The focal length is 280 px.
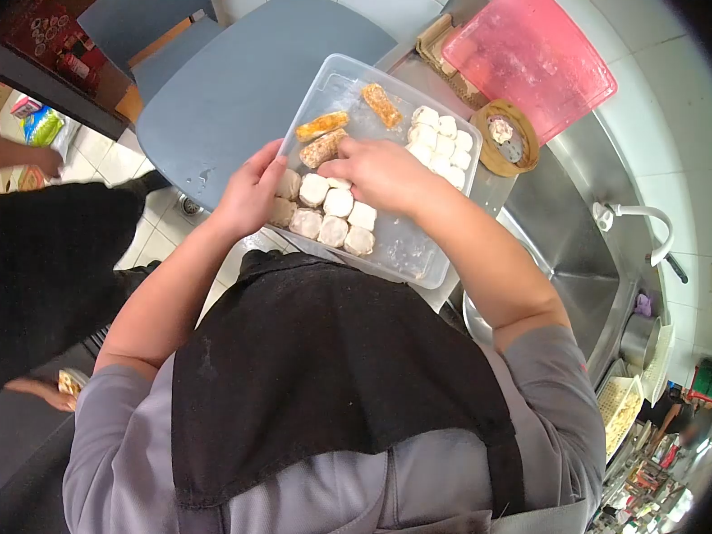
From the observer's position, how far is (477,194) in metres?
0.477

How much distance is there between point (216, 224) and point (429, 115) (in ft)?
1.201

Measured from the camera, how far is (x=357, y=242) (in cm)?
38.6

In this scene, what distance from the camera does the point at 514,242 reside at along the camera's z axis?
0.904 feet

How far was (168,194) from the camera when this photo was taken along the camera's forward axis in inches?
39.89

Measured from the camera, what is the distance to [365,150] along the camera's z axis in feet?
1.036

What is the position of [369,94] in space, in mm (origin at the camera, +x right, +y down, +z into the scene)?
(25, -269, 373)

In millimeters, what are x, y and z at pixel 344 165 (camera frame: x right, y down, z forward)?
(-13, -123, 323)

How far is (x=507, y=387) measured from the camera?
0.596 feet

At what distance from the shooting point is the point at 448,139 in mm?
415

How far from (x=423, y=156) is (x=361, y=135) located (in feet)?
0.339

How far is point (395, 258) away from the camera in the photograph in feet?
1.426

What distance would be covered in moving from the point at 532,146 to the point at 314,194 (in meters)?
0.455

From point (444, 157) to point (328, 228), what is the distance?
0.754 ft

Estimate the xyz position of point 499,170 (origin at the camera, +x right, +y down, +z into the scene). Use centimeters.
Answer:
(26.4, -17.8, 43.9)

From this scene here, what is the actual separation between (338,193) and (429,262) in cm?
19.1

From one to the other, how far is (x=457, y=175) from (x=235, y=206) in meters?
0.347

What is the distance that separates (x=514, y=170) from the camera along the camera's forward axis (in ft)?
1.372
